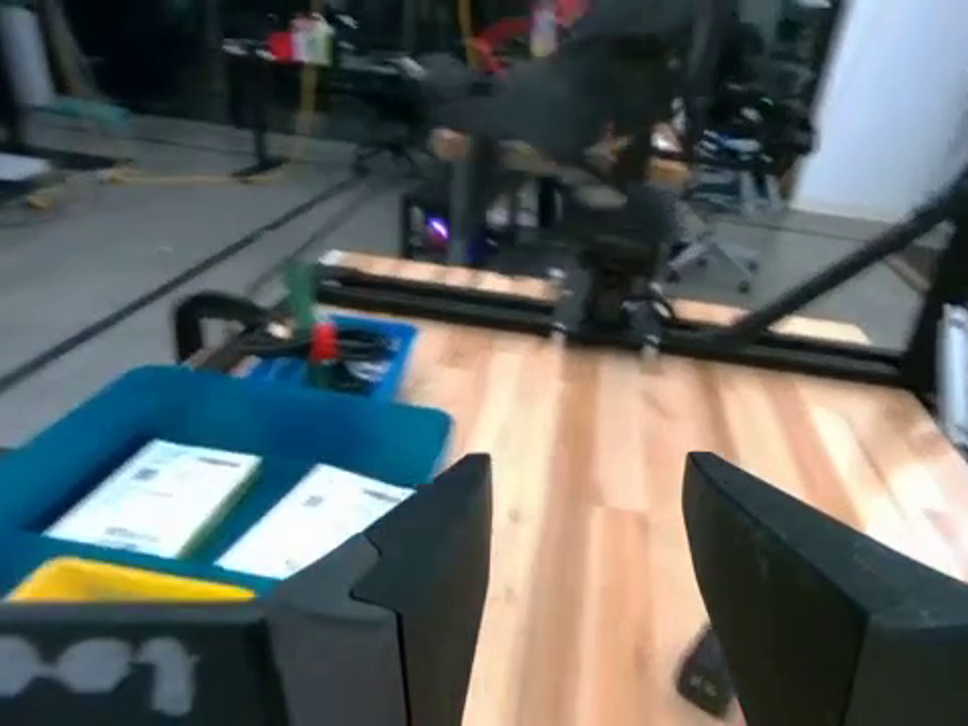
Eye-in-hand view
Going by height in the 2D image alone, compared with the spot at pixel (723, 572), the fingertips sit higher.
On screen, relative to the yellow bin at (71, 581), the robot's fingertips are higher.
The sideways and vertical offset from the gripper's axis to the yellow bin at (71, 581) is 10.1 in left and 6.6 in down.
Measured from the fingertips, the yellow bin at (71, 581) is 14.0 in away.
